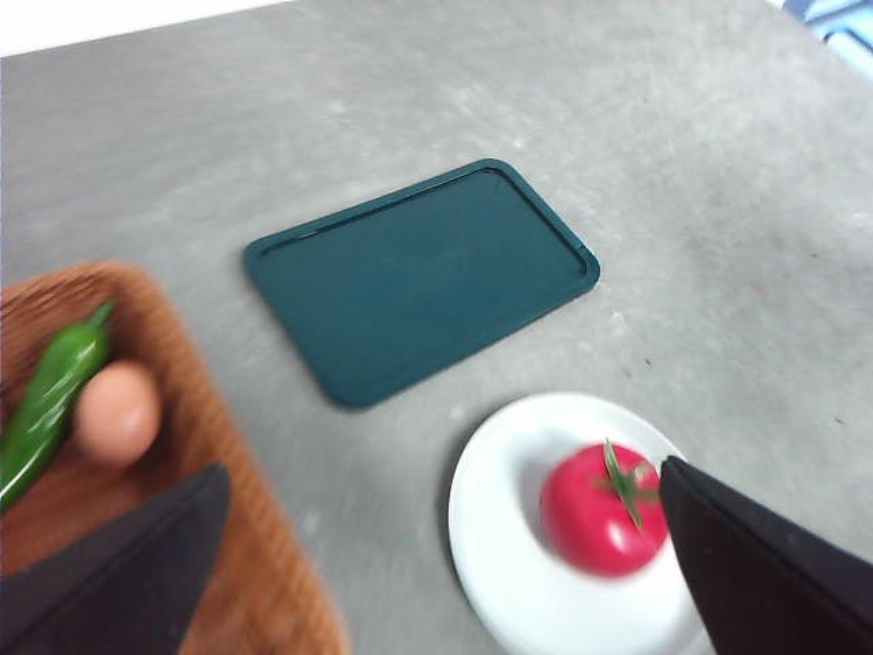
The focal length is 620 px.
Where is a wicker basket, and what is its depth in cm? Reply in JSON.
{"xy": [265, 603], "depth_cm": 32.2}
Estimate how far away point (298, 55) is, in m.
0.62
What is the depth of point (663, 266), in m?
0.57
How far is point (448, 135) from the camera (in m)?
0.60
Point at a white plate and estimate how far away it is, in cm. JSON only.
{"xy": [543, 607], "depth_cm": 38.2}
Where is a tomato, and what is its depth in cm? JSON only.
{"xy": [602, 515], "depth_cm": 35.4}
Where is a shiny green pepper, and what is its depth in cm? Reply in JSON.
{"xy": [77, 351], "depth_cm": 36.0}
